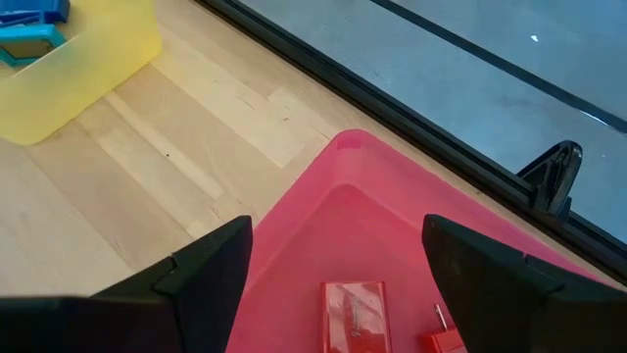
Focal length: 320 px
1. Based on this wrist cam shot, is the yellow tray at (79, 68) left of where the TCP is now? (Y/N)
Y
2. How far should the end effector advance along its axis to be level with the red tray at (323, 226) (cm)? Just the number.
13.9
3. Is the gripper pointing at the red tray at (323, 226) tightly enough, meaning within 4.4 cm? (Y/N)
N
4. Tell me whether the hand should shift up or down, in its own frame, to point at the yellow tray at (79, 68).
up
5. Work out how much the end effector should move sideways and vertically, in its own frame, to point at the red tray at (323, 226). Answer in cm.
left 0.1 / down 7.7
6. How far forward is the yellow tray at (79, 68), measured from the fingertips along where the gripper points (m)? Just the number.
0.199
